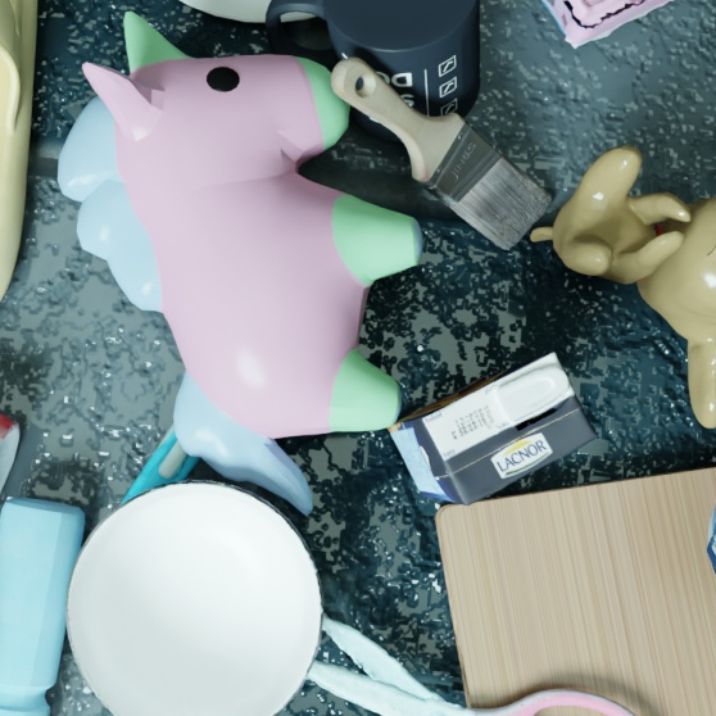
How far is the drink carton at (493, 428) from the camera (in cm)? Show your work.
Edge pixels: (410, 475), (576, 396)
Actual span across the view ≈ 8.1 cm
Apparent span = √((576 - 410)² + (475 - 396)²) = 184 px
Focal length ≈ 1180 px
Depth = focal length × actual span / apparent span = 1180 × 8.1 / 184 = 51.9 cm
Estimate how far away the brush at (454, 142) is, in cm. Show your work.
Edge pixels: (337, 61), (530, 228)
Actual span across the view ≈ 12.1 cm
Apparent span = √((530 - 337)² + (228 - 61)²) = 255 px
Depth = focal length × actual span / apparent span = 1180 × 12.1 / 255 = 56.0 cm
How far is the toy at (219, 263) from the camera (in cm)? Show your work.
Edge pixels: (102, 66), (308, 513)
Actual span across the view ≈ 23.1 cm
Apparent span = √((308 - 102)² + (513 - 66)²) = 492 px
Depth = focal length × actual span / apparent span = 1180 × 23.1 / 492 = 55.4 cm
